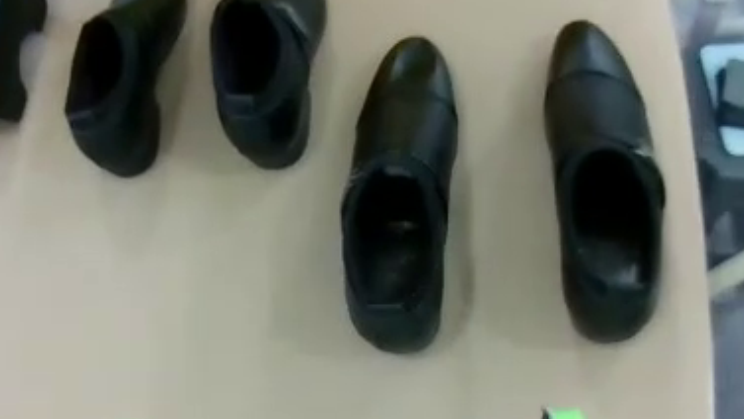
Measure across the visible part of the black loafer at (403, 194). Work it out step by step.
Real size ≈ 7.3 cm
Endpoints: (345, 189), (447, 199)
Size in pixels = √((447 − 345)² + (199 − 189)²) = 102 px
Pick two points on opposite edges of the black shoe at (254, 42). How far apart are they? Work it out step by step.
Real size ≈ 9.1 cm
Endpoints: (211, 36), (315, 52)
Size in pixels = √((315 − 211)² + (52 − 36)²) = 105 px
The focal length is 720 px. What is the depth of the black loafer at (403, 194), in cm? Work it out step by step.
Depth = focal length × real size ÷ size in pixels = 720 × 7.3 ÷ 102 = 51.5 cm
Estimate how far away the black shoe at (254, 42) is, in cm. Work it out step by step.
Depth = focal length × real size ÷ size in pixels = 720 × 9.1 ÷ 105 = 62.4 cm
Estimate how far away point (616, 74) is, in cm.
54.5
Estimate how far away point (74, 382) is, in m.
0.610
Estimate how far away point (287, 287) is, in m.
0.594
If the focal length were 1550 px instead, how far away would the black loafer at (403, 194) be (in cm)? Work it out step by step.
Depth = focal length × real size ÷ size in pixels = 1550 × 7.3 ÷ 102 = 110.9 cm
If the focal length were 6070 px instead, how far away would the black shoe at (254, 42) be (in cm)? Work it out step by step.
Depth = focal length × real size ÷ size in pixels = 6070 × 9.1 ÷ 105 = 526.1 cm
